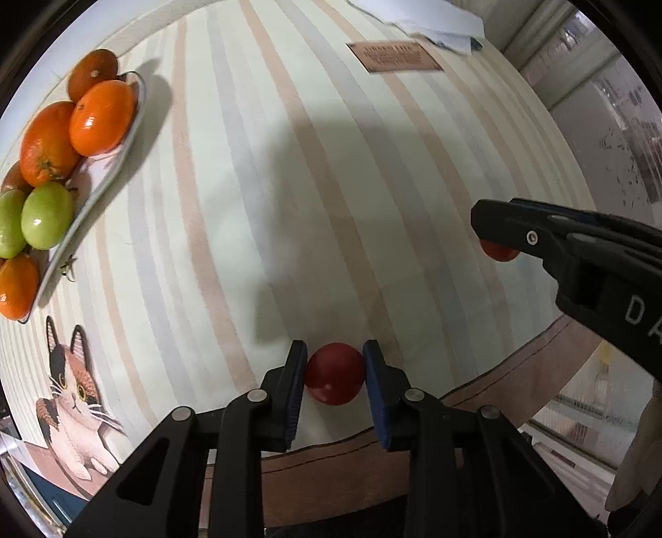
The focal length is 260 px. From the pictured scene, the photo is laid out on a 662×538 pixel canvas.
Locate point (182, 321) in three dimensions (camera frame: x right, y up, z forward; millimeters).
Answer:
(-95, -26, 140)

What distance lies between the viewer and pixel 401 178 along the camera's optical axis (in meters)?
0.150

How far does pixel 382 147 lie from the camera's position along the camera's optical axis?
0.150 metres

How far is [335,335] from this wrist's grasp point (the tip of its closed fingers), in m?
0.013

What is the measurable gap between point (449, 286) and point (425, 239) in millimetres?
33

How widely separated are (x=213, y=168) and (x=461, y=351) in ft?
0.669

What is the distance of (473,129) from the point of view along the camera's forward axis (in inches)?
6.13

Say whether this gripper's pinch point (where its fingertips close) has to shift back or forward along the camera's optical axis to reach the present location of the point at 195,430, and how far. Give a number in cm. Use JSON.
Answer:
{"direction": "back", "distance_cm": 7.1}

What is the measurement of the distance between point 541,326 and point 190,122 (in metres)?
0.319

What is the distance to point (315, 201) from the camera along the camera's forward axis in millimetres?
147

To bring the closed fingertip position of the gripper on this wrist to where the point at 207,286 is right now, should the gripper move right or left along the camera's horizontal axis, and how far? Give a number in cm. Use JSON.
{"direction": "left", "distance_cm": 7.6}

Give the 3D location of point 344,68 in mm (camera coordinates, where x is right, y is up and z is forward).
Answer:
(9, 171, 153)

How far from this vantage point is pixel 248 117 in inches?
5.80

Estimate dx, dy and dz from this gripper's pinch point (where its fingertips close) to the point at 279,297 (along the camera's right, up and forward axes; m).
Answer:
(-0.030, 0.025, 0.013)

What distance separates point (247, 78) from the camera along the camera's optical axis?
14.9 centimetres

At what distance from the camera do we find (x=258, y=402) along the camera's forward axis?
0.071 metres

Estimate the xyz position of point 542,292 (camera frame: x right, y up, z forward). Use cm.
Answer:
(16.7, -1.0, 15.1)

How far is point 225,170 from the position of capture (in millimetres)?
145

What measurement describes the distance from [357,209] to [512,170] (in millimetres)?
142

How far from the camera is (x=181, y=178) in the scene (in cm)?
14.3

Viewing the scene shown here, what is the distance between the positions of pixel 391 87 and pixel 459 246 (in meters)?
0.135

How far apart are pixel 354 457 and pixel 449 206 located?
0.589 feet
